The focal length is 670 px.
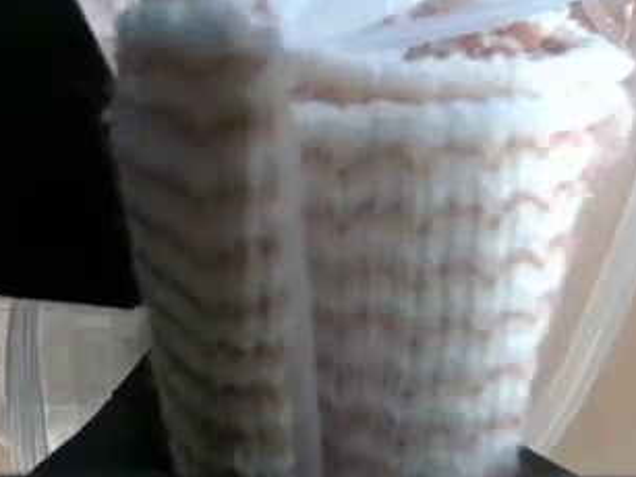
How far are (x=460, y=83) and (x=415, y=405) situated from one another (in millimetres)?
28

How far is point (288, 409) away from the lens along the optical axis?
62 mm

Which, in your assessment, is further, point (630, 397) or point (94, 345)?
point (94, 345)

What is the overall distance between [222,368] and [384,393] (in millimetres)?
15

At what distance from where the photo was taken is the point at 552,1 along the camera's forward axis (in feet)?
0.302

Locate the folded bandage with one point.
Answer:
(351, 453)

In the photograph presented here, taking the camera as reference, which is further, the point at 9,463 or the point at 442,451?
the point at 9,463

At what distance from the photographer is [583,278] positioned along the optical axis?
99 millimetres

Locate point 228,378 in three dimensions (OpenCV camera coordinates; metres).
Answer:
(-0.008, 0.013, 0.060)

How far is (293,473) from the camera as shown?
2.53 inches

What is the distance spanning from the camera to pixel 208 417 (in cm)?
6.2

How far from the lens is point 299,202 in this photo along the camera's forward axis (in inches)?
2.28

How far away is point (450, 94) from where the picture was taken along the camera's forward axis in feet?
0.189

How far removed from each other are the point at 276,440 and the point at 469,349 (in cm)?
1.9

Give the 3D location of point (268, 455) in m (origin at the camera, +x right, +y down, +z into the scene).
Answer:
(-0.005, 0.020, 0.062)

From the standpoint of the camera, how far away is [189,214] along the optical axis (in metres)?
0.056

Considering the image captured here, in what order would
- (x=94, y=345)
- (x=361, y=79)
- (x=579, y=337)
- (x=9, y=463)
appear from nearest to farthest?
(x=361, y=79) < (x=579, y=337) < (x=94, y=345) < (x=9, y=463)

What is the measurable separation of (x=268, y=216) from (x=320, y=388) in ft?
0.058
